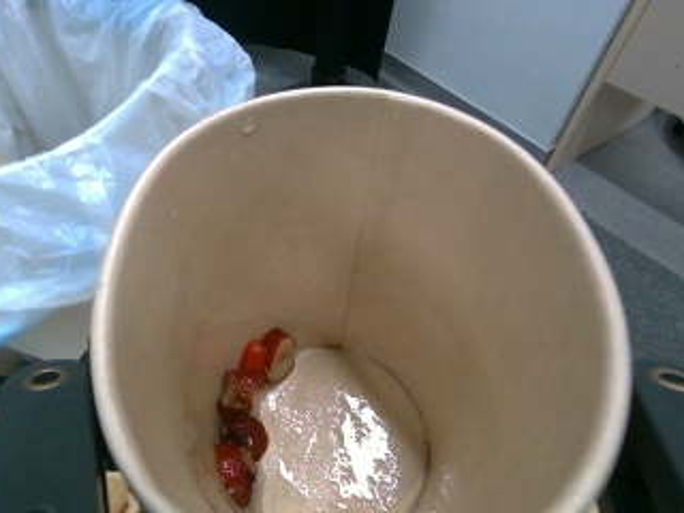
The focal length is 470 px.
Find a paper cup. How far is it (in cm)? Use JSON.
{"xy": [343, 216], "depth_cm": 12.3}
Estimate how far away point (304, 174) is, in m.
0.108
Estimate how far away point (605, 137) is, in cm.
157.5
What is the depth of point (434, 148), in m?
0.093
